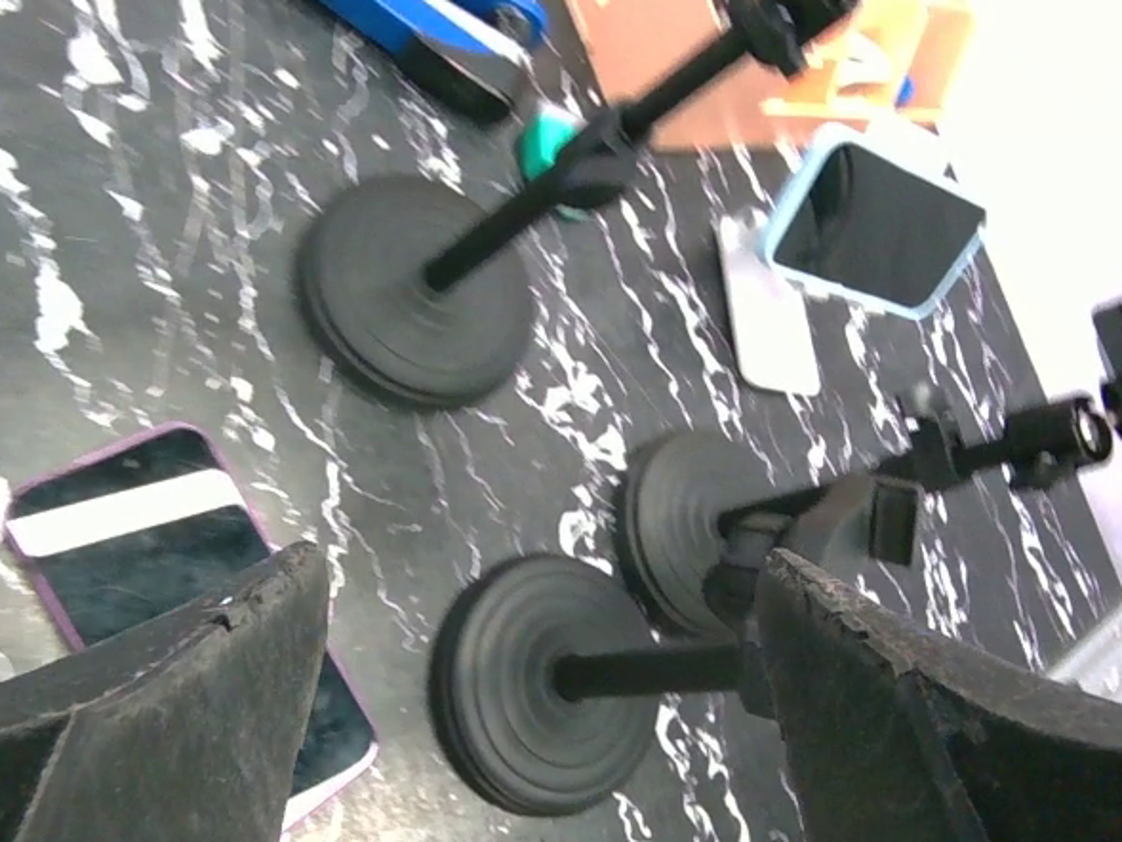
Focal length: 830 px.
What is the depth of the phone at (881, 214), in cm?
42.6
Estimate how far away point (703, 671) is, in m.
0.281
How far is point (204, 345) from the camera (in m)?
0.321
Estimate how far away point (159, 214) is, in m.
0.324
